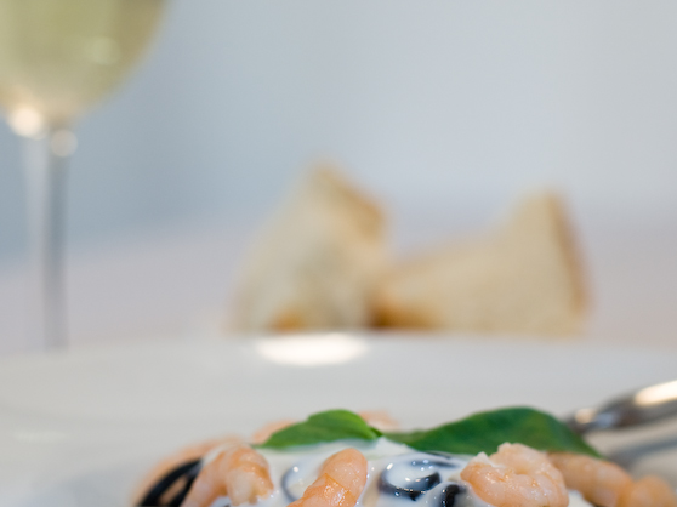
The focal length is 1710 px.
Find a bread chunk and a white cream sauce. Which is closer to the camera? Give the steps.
Bread chunk: at (494, 280), depth ≈ 72.5 cm
White cream sauce: at (377, 503), depth ≈ 39.2 cm
Compare the depths: 39.2 < 72.5
Answer: white cream sauce
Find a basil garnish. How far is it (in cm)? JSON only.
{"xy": [443, 434], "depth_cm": 40.6}
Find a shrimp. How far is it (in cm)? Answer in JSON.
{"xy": [623, 494], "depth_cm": 42.4}
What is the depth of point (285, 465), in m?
0.404
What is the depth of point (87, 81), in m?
0.640
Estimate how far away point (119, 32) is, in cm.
62.3
